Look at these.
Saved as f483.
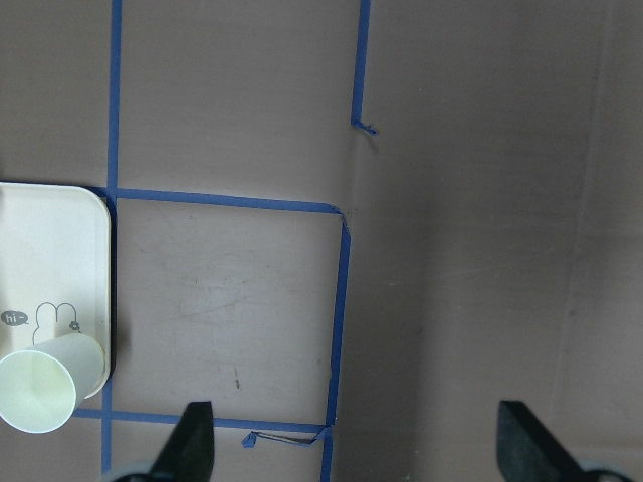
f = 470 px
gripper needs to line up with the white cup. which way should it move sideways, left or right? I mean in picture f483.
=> left
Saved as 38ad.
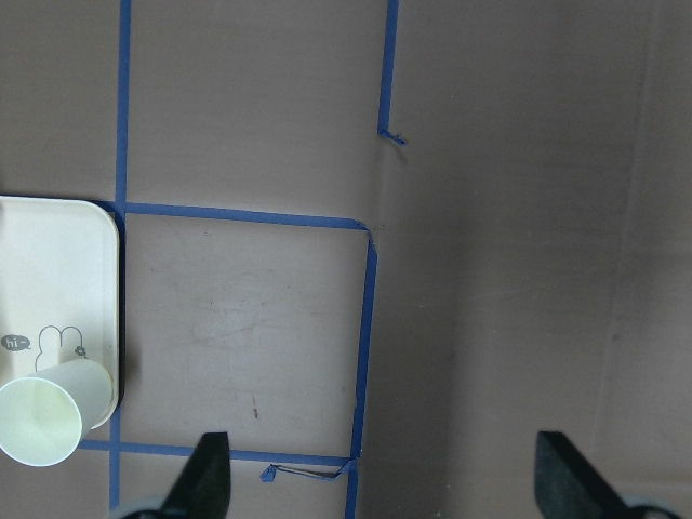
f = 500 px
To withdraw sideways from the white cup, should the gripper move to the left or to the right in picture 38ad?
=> right
